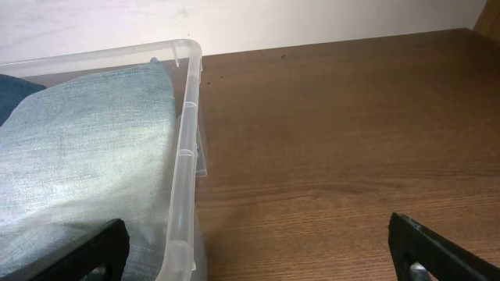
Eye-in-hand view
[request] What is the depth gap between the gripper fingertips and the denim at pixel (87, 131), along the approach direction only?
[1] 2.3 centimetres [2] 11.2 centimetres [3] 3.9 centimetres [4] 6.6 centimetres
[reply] 2
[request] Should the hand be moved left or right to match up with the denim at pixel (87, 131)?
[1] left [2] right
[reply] 1
